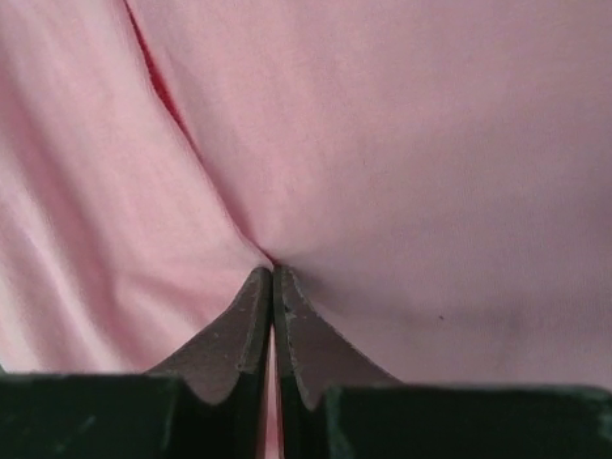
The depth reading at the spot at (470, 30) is 11.6 centimeters.
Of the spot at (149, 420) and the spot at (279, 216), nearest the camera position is the spot at (149, 420).
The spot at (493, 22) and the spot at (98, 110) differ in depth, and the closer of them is the spot at (493, 22).
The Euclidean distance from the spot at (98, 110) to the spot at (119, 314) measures 6.3 centimeters.
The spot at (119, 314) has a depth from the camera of 15.8 centimeters.
